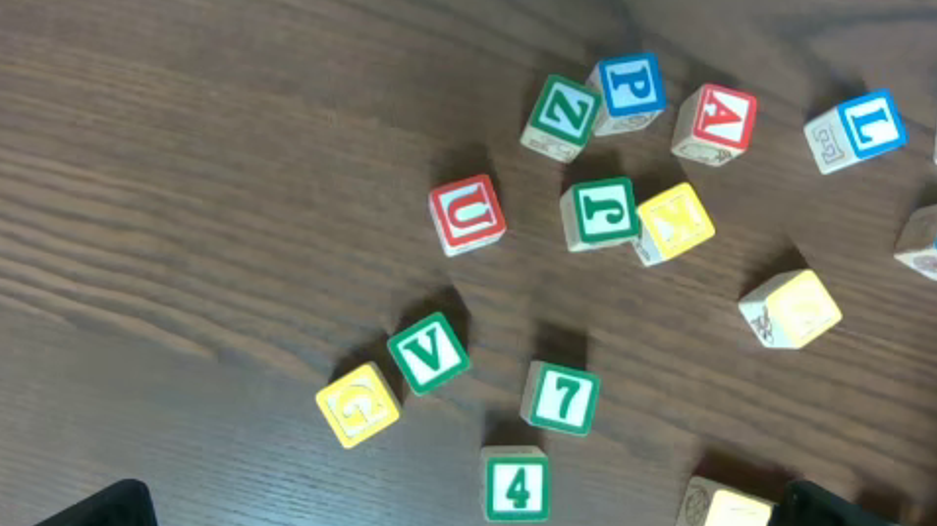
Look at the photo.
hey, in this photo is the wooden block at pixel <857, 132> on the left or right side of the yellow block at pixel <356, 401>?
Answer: right
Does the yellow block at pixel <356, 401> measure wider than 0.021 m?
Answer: Yes.
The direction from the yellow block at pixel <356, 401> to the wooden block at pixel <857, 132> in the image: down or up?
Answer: up
